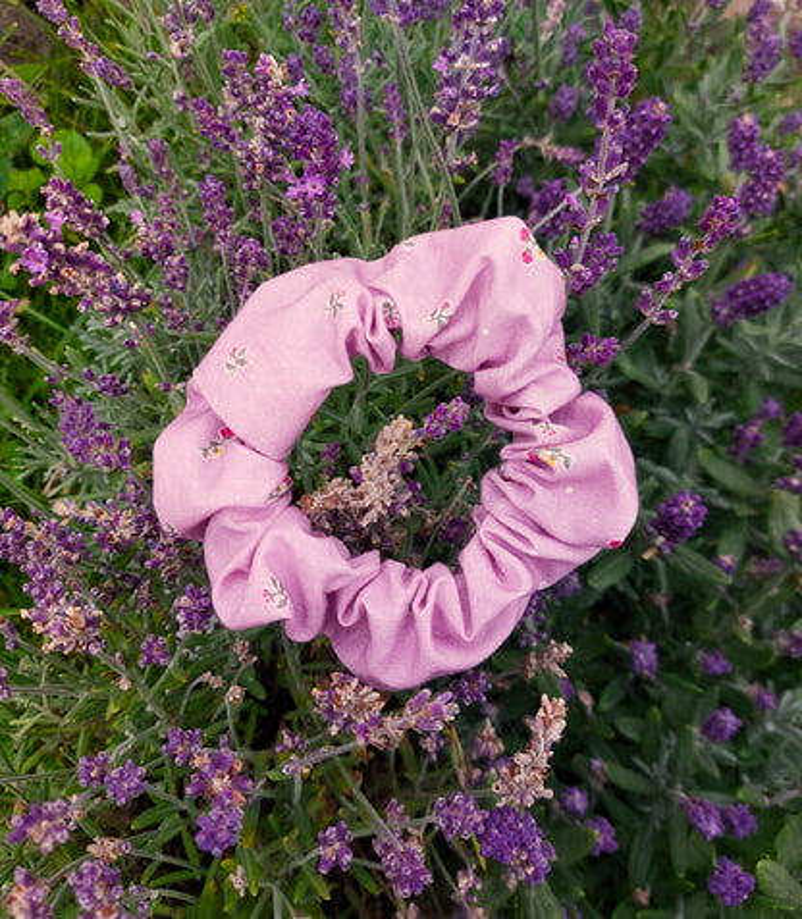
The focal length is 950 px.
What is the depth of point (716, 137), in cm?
38.8
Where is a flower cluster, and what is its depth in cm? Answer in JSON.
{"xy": [533, 760], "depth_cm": 21.7}
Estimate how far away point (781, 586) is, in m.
0.34
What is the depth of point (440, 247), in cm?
24.1
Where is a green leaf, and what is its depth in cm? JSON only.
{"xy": [727, 474], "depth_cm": 34.7}
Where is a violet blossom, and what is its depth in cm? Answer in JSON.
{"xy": [517, 844], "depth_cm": 23.9}
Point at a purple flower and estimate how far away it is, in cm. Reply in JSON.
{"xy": [750, 297], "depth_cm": 32.2}
